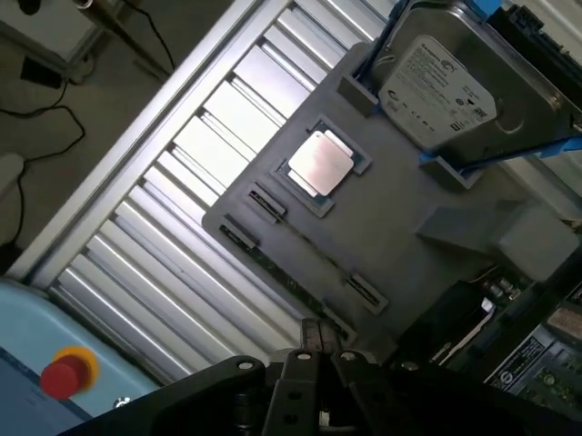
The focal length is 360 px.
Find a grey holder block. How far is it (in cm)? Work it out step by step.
Position in the image: (435, 167)
Endpoints: (419, 165), (474, 184)
Size in pixels = sqrt((474 - 419)^2 + (184 - 165)^2) = 58 px
Actual size ≈ 4.6 cm
Distance from the camera = focal length * actual size / size in pixels = 360 * 4.6 / 58 = 28.6 cm
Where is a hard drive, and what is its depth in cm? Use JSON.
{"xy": [466, 93], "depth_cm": 19.2}
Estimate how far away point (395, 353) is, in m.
0.27
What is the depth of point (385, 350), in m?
0.28
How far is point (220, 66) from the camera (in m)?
0.30
